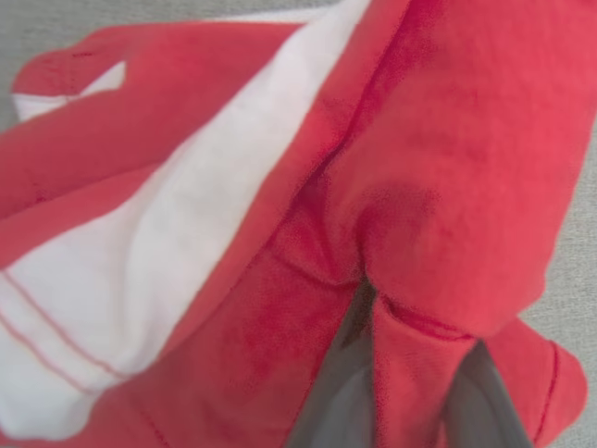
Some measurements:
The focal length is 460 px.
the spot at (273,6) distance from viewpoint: 18.1 cm
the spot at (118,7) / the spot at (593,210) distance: 21.4 cm
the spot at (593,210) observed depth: 20.0 cm
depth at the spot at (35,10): 16.6 cm
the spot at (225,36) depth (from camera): 14.8 cm
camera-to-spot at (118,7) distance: 17.1 cm
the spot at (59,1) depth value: 16.8 cm
